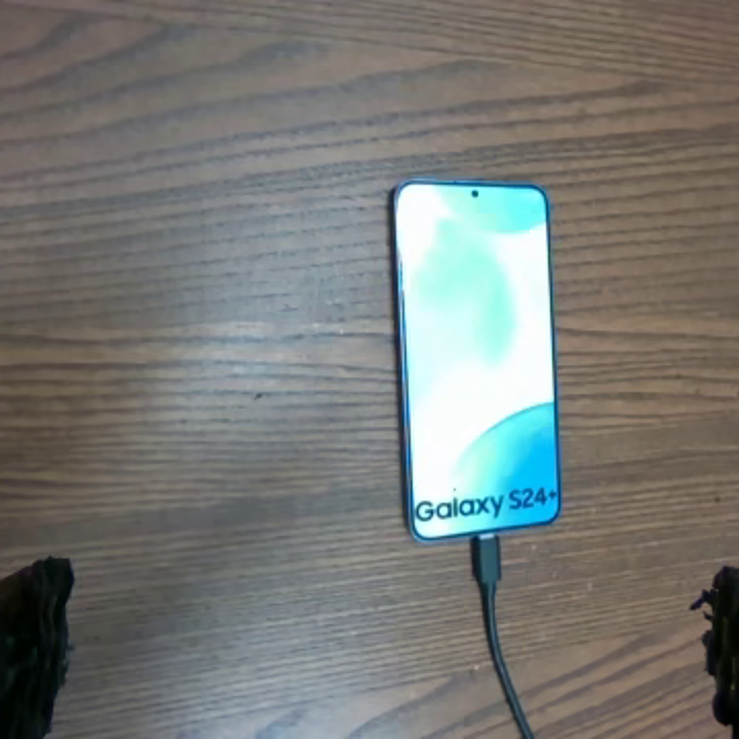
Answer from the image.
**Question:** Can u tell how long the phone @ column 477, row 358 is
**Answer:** 15.7 centimetres

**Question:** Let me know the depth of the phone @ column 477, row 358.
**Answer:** 29.8 centimetres

